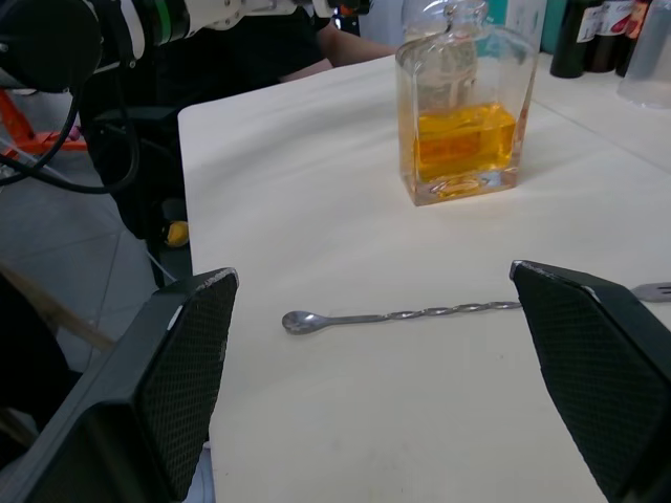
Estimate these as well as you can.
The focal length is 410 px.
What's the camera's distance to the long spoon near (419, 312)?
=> 26.3 cm
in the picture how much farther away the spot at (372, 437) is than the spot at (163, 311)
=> 14.2 cm
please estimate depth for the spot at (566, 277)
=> 8.3 cm
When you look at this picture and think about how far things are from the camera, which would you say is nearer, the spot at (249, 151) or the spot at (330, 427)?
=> The spot at (330, 427)
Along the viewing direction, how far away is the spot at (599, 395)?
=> 7.1 cm
